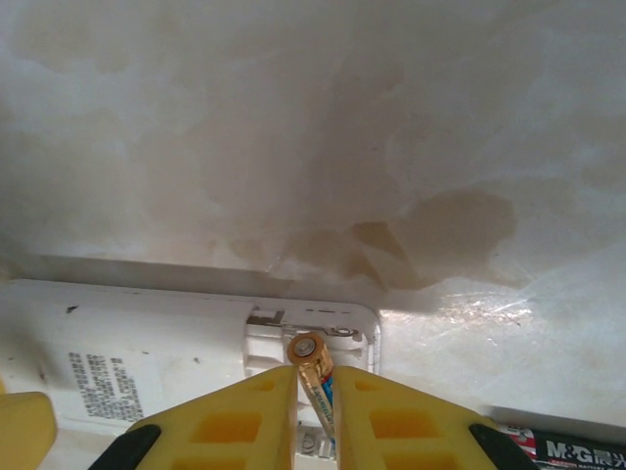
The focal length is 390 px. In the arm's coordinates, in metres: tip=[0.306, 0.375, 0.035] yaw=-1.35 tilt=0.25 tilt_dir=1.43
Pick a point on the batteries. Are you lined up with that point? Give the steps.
Batteries: at (320, 380)
Spot straight below the gripper: (320, 371)
Offset right in the image ≈ 0.000 m
Offset up in the image ≈ -0.004 m
Image right, in the arm's axes = (cos(yaw), sin(yaw)) = (cos(-1.35), sin(-1.35)) = (0.219, -0.976)
Image up, in the arm's axes = (-sin(yaw), cos(yaw)) = (0.976, 0.219)
Move = offset right * image right + offset up * image up = 0.000 * (0.219, -0.976) + (-0.004) * (0.976, 0.219) = (-0.004, -0.001) m
Goal = tip + move = (0.306, 0.375) + (-0.004, -0.001) = (0.302, 0.374) m
Length of the move = sqrt((-0.004)^2 + (-0.001)^2) = 0.004 m
Lined up (within 0.02 m)? 0.004 < 0.02, so yes
